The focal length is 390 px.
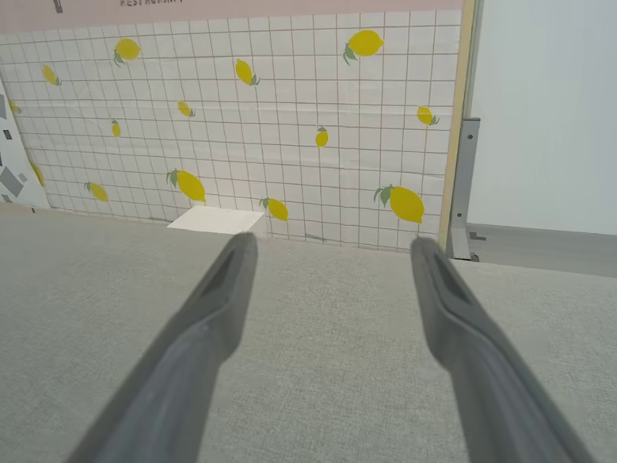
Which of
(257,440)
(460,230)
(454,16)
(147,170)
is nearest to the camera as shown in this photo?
(257,440)

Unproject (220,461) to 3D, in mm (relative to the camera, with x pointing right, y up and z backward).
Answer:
(-51, -134, -236)

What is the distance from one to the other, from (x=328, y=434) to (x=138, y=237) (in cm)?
35.5

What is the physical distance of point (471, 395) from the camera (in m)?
0.07

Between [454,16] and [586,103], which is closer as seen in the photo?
[454,16]

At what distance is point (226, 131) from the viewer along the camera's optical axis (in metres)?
0.95

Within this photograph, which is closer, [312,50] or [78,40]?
[312,50]

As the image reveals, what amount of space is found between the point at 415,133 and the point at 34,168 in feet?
3.79

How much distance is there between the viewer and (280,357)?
30.2 centimetres

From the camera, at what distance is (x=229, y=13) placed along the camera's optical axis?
0.81 metres

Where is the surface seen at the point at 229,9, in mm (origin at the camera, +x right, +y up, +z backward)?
(-166, 469, -806)

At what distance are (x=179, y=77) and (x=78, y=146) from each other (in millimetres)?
423

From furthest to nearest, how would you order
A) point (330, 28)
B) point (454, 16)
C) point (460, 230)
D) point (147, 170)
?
point (147, 170) > point (460, 230) > point (330, 28) > point (454, 16)

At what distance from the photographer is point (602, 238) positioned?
3.084ft

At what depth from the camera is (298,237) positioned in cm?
103.0

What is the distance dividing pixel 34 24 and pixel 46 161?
0.40 metres

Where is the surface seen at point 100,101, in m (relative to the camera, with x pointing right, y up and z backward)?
(-0.541, 0.342, -1.017)

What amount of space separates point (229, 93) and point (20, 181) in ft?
2.80

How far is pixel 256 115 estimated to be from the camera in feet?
2.96

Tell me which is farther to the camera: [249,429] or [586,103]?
[586,103]

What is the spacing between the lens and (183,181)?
1061 mm

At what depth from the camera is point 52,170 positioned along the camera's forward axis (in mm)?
1199

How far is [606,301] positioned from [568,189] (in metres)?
0.67
